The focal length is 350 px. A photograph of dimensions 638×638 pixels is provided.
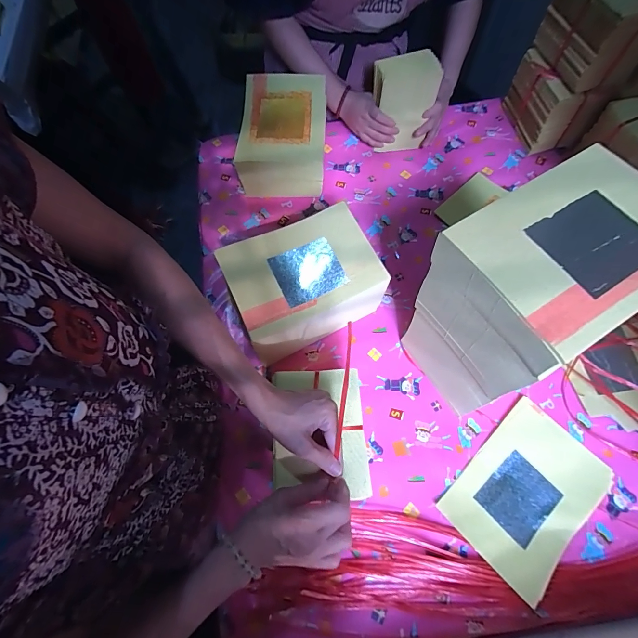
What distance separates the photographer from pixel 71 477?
0.215 m

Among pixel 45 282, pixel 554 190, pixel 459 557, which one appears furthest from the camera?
pixel 459 557

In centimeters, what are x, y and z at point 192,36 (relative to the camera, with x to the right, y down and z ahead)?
(-57.7, -129.2, 158.5)

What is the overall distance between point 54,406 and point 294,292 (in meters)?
0.361

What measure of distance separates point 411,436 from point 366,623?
25.5 centimetres

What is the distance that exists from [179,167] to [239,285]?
162.1 centimetres

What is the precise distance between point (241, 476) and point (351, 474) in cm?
21.1

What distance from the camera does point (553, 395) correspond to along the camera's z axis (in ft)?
1.944

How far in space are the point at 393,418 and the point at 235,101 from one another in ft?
5.952

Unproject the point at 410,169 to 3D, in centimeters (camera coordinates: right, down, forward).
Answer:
(20.2, -33.0, 77.0)

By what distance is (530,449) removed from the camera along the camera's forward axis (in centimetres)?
56.0

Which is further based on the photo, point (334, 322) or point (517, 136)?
point (517, 136)

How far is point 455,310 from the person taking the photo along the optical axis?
0.406 metres

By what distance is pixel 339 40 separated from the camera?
0.711m

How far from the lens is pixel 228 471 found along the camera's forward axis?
0.553 meters

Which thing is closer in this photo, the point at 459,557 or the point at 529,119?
the point at 459,557

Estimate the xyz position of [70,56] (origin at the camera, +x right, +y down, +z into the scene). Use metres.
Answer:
(-1.082, -1.142, 1.513)

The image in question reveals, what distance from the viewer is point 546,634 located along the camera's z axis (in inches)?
18.85

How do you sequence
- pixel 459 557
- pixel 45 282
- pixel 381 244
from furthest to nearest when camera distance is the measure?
pixel 381 244, pixel 459 557, pixel 45 282

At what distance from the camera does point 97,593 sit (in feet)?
1.208

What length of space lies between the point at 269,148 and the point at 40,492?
1.997ft

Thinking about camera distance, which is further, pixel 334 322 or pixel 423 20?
pixel 423 20

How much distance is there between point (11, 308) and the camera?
0.612 ft
